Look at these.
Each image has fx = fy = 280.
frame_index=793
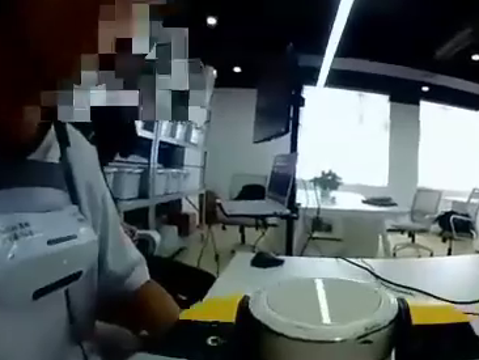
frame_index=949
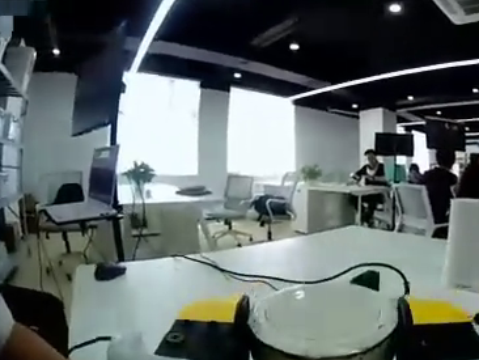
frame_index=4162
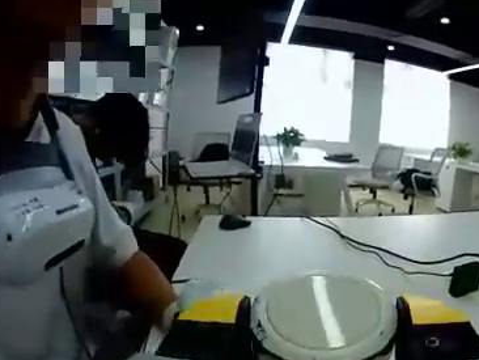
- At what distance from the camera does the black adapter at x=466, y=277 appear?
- Depth: 0.37 meters.
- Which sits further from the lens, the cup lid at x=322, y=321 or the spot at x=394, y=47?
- Farther: the spot at x=394, y=47
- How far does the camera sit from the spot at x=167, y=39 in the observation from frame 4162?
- I'd say 3.27 meters.
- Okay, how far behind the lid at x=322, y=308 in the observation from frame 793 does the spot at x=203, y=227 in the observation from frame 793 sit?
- by 4.17 meters
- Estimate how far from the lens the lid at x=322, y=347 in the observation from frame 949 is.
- Looks like 0.07 meters.
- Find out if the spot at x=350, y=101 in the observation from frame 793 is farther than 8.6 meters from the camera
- no
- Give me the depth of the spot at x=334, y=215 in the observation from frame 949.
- Depth: 4.01 meters.
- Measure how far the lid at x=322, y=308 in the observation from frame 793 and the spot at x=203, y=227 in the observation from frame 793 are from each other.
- I get 4.27 meters.
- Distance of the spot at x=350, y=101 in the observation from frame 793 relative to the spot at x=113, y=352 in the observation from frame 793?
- 5.17 meters or so.
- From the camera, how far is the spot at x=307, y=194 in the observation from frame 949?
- Roughly 3.91 meters.
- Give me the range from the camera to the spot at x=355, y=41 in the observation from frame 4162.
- Looks like 4.34 meters.
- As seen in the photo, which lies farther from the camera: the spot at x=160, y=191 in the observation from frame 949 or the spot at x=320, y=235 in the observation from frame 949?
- The spot at x=160, y=191 in the observation from frame 949 is farther.
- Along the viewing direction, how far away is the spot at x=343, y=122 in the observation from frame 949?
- Close to 6.16 meters.
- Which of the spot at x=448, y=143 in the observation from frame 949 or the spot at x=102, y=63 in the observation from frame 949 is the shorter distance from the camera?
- The spot at x=102, y=63 in the observation from frame 949.
